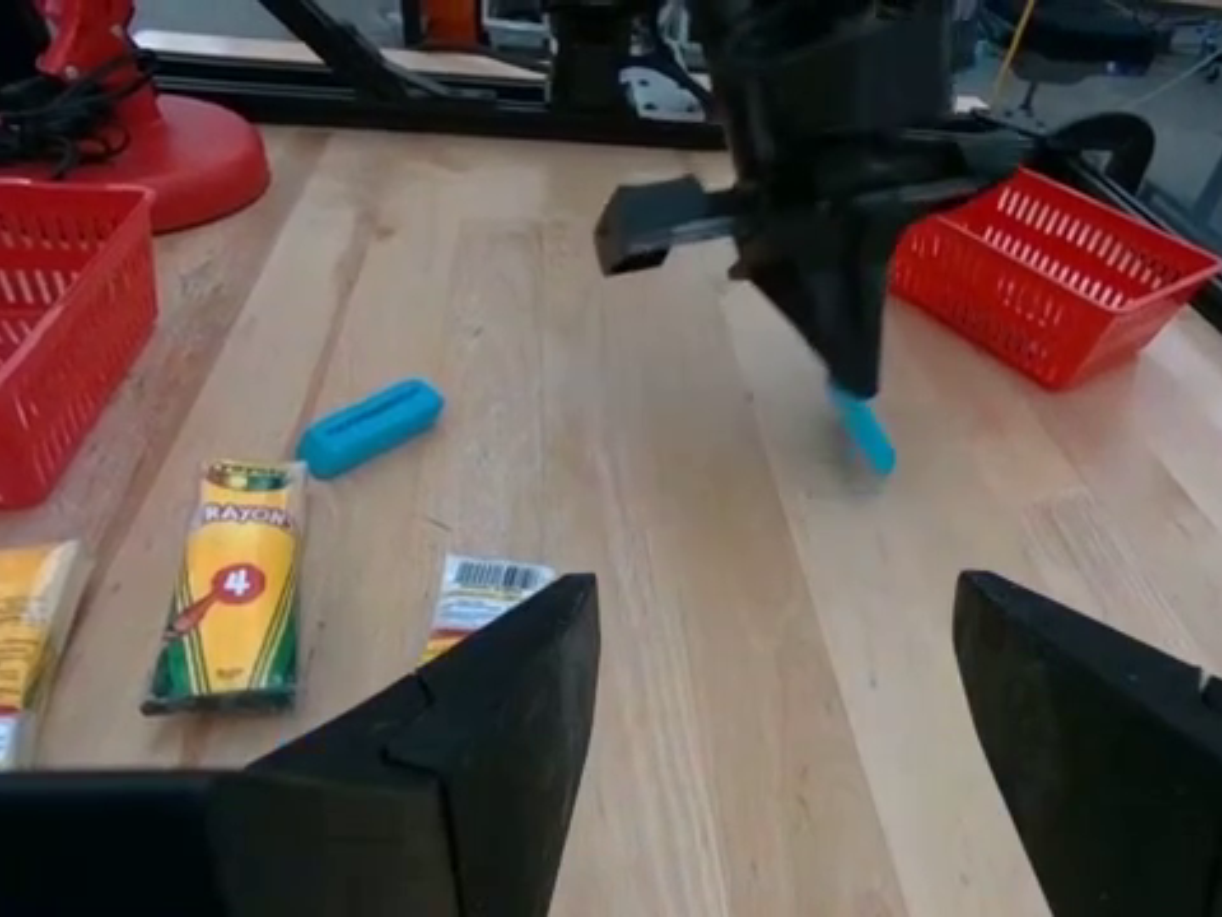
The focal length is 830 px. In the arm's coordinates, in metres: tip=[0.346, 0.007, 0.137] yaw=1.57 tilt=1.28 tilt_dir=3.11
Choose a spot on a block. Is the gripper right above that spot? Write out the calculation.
Block: at (864, 434)
Spot straight below the gripper: below the image
Error right in the image ≈ 0.073 m
Error up in the image ≈ 0.216 m
Image right, in the arm's axes = (cos(yaw), sin(yaw)) = (cos(1.57), sin(1.57)) = (0.001, 1.000)
Image up, in the arm's axes = (-sin(yaw), cos(yaw)) = (-1.000, 0.001)
Move = error right × image right + error up × image up = 0.073 × (0.001, 1.000) + 0.216 × (-1.000, 0.001) = (-0.216, 0.073) m
New position = tip + move = (0.346, 0.007) + (-0.216, 0.073) = (0.130, 0.080) m
Length of the move = √((-0.216)² + 0.073²) = 0.228 m
Lined up (within 0.02 m)? 0.228 ≥ 0.02, so no
